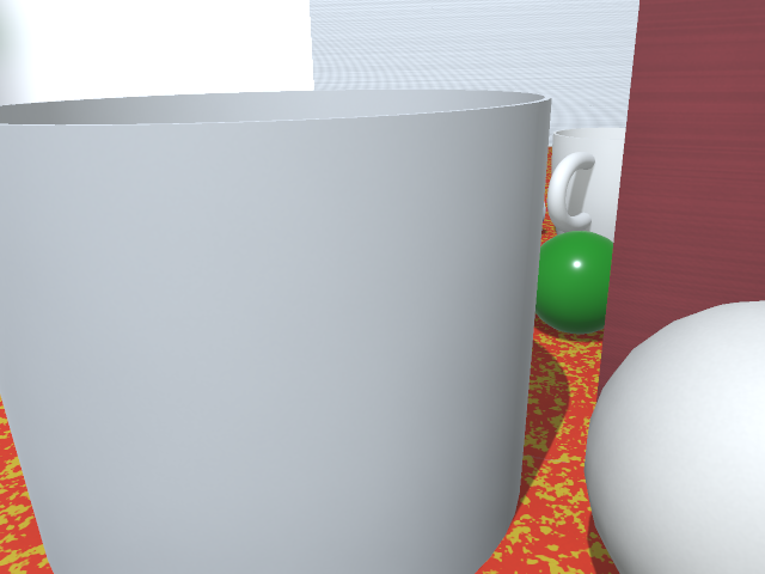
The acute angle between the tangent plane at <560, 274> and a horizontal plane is 65 deg.
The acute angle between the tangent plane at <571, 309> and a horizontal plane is 79 deg.
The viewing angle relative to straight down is 70 deg.
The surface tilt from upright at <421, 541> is 1 deg.
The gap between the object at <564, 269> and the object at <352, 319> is 2.1 in.
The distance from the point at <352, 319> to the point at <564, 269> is 6.2 in.
